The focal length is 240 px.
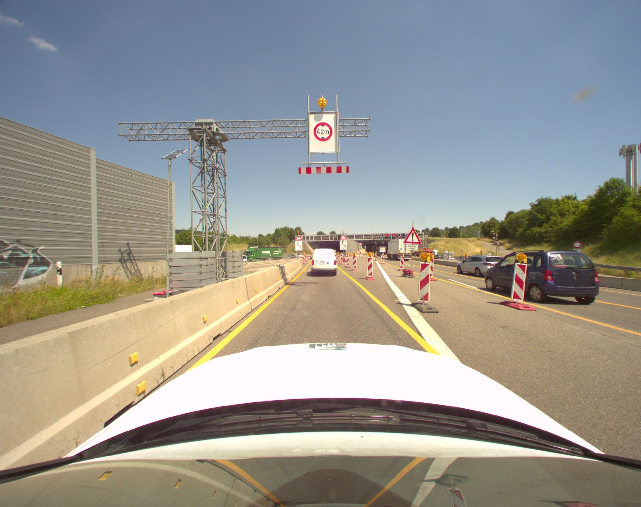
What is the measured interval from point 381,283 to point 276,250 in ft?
207

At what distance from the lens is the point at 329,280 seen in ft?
43.4

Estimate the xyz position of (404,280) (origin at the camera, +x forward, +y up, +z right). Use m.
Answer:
(13.11, -1.54, 4.38)

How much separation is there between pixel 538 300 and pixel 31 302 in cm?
1466

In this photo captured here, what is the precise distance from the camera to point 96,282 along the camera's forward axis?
9.77 metres

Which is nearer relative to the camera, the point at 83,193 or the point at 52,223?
the point at 52,223

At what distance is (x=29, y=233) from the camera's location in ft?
28.2

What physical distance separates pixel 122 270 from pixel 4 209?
4.36 meters

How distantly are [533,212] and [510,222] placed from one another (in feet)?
52.0

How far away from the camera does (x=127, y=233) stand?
38.9 feet

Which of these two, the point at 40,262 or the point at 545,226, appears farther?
the point at 545,226

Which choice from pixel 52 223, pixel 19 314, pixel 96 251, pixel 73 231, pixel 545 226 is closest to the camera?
pixel 19 314

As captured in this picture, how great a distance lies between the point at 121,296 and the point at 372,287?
9520 mm

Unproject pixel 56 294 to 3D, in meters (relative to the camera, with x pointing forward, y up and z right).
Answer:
(7.55, -1.33, -8.47)

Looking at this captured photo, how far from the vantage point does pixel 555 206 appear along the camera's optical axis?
55360 mm

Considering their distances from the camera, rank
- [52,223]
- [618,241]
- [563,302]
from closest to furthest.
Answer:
[563,302] → [52,223] → [618,241]

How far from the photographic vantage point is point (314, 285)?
11.2m

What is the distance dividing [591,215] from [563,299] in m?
49.9

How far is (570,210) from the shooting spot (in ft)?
176

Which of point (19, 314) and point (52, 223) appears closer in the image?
point (19, 314)

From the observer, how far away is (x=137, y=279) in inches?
460

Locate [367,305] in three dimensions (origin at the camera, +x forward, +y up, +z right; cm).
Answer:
(682, -151, 121)

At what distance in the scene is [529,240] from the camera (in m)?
60.6
